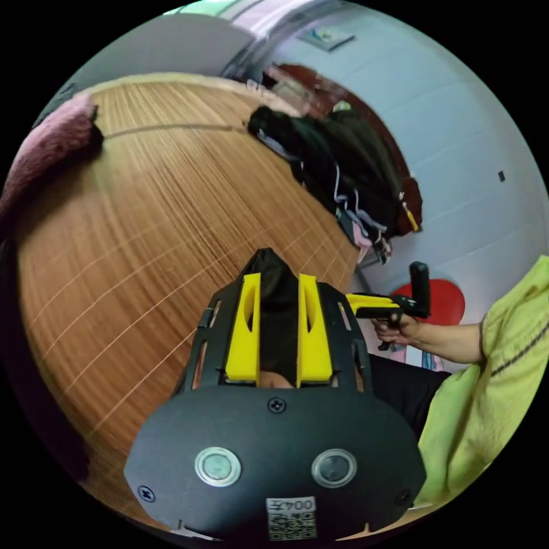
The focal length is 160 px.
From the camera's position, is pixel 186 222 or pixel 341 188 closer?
pixel 186 222

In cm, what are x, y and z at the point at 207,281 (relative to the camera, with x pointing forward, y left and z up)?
(26.8, 12.0, -0.3)

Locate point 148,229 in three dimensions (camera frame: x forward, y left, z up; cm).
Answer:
(22.0, 22.1, 8.7)

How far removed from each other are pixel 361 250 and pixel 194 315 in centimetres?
81.6

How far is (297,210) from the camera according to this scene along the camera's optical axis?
50.8cm

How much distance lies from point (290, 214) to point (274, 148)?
0.36 m

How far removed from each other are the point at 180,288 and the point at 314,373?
9.66 inches

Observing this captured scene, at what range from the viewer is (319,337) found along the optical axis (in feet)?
0.25

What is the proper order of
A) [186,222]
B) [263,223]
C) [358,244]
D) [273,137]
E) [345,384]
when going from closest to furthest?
[345,384]
[186,222]
[263,223]
[273,137]
[358,244]

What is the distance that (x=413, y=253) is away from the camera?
139.2 cm

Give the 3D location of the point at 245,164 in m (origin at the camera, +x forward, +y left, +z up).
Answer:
(0.419, 0.093, 0.353)

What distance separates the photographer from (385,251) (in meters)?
1.18

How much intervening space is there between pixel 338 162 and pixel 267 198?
48.5 cm

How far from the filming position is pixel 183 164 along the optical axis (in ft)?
0.94

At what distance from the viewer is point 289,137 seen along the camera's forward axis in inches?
21.04

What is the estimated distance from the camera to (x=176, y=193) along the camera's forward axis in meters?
0.27

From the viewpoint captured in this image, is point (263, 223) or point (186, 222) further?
point (263, 223)

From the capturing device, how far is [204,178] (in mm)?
315

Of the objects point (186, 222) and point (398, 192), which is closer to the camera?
point (186, 222)

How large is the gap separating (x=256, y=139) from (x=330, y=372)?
0.76 meters

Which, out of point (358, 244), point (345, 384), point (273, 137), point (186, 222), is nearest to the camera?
point (345, 384)

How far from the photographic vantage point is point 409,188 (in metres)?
1.03

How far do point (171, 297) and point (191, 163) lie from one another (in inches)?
12.65
